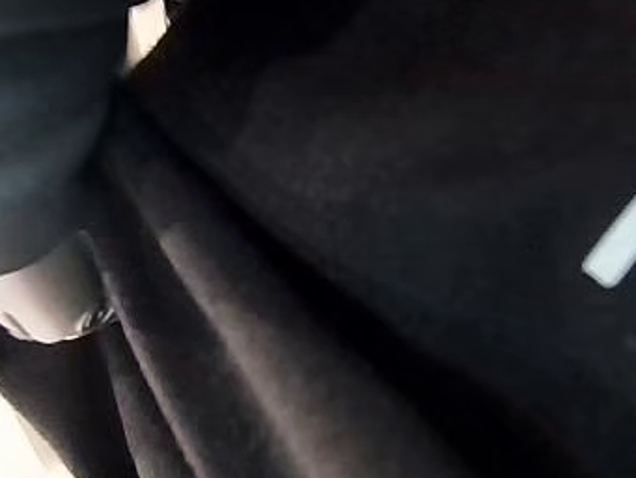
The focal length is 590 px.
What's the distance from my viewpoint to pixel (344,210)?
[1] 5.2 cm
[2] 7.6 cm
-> [2]
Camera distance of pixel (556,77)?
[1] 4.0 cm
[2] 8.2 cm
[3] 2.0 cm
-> [2]
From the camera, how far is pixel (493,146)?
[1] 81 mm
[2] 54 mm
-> [1]
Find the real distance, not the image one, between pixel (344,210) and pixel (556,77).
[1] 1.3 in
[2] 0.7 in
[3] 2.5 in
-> [1]
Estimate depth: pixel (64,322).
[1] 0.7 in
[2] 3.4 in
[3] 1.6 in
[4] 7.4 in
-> [2]
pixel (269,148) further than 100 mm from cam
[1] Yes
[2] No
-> [2]
